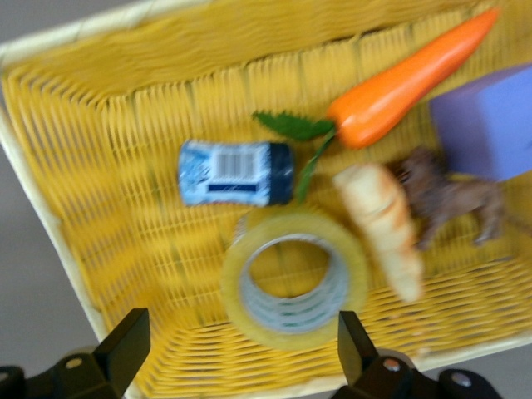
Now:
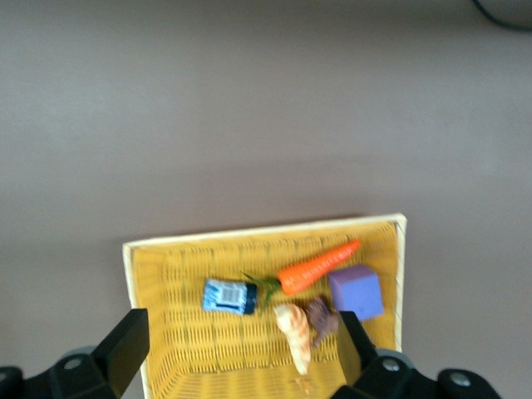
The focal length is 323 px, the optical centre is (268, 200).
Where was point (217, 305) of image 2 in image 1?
[211, 188]
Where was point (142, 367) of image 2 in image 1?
[96, 326]
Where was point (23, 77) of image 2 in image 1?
out of view
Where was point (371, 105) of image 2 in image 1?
out of view
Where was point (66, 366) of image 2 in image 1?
on the gripper
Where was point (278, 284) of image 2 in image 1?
[332, 130]
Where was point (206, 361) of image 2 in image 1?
[223, 302]
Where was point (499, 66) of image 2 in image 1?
out of view
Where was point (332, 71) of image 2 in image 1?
out of view
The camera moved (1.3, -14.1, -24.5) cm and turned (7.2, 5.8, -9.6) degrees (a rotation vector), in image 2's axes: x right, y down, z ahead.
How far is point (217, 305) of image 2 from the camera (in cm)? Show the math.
In image 1: (211, 188)
Lens distortion: small
With the camera's turn undone = (211, 188) rotated by (-7.2, -5.8, 9.6) degrees = (176, 216)
Parallax in y = 216 - 305 = -89 px
Pixels from centre = 216 - 200 = 16 px
Depth = (focal length * move down - pixels from centre * move ahead) / parallax = (323 * (-14.1) - 16 * (-24.5)) / (-89) = (-4554.3 - (-392)) / (-89) = -4162.3 / (-89) = 46.8 cm
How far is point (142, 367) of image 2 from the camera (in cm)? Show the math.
In image 1: (96, 326)
Lens distortion: small
With the camera's turn undone = (96, 326) rotated by (-7.2, -5.8, 9.6) degrees = (15, 348)
Parallax in x = 15 - 142 = -127 px
Pixels from centre = 15 - 268 = -253 px
Depth = (focal length * move right - pixels from centre * move ahead) / parallax = (323 * 1.3 - (-253) * (-24.5)) / (-127) = (419.9 - 6198.5) / (-127) = -5778.6 / (-127) = 45.5 cm
